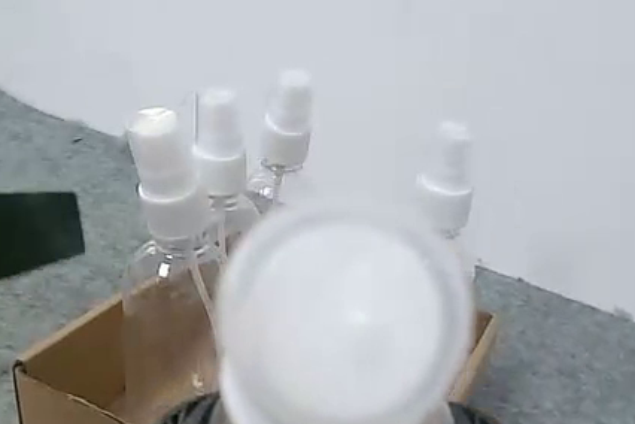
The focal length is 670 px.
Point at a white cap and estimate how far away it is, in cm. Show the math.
Pixel: (285, 135)
Edges: (265, 115), (310, 120)
Apparent size = sqrt((310 - 265)^2 + (120 - 115)^2) = 45 px
Real size: about 2.0 cm
Distance from the camera = focal length * real size / apparent size = 670 * 2.0 / 45 = 29.8 cm
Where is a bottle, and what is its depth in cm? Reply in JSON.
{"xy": [306, 394], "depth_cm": 8.2}
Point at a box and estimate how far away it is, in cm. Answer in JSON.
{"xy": [70, 376], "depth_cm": 27.9}
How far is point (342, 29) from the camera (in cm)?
45.7
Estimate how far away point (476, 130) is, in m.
0.444
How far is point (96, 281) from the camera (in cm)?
39.4
